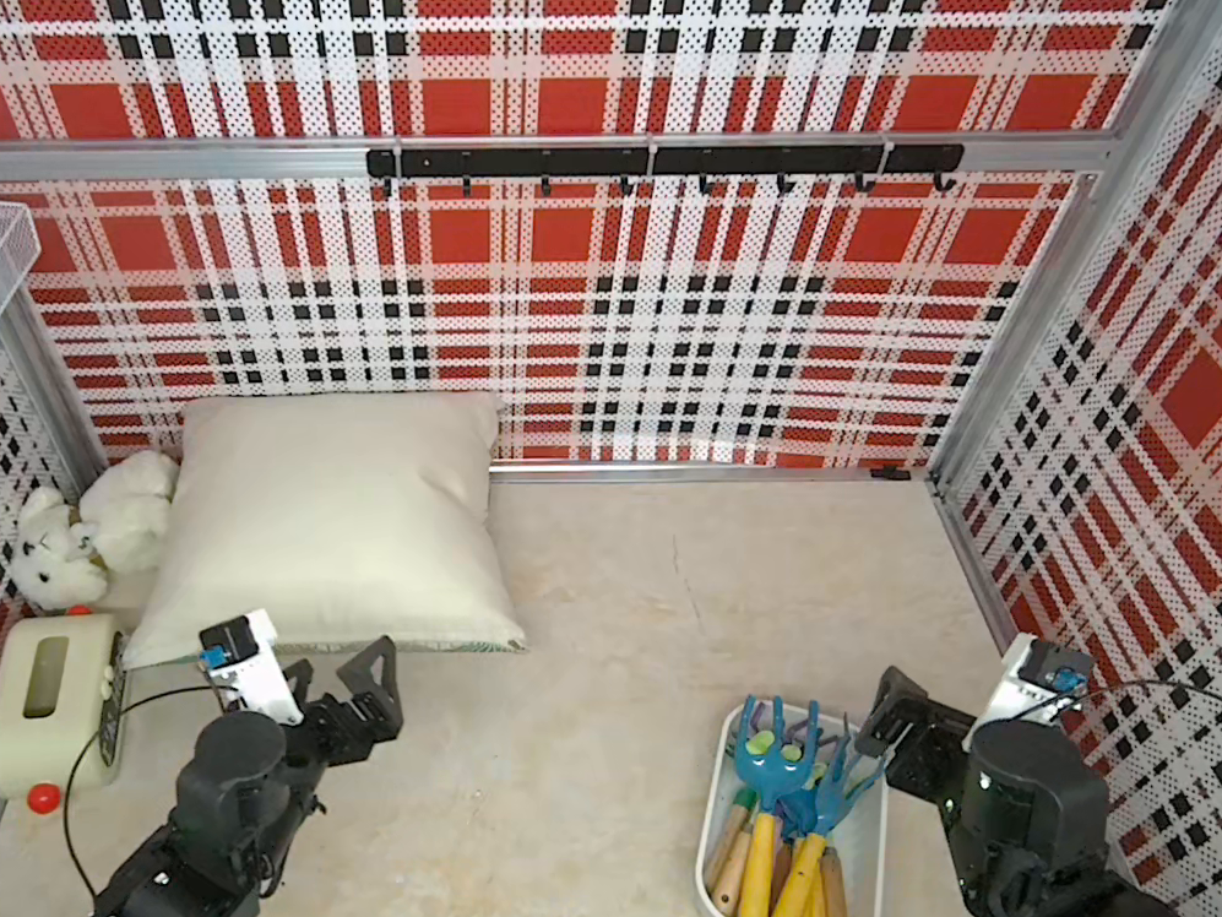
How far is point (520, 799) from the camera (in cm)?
94.2
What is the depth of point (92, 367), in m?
1.154
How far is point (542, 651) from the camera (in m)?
1.057
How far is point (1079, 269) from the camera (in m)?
0.995
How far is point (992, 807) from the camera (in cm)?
52.3
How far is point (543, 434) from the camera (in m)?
1.288
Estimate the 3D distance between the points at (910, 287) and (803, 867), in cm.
68.6
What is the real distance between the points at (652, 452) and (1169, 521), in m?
0.606
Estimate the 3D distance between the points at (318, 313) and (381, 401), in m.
0.148
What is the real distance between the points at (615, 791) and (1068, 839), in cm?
49.1
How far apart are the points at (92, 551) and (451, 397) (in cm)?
48.4
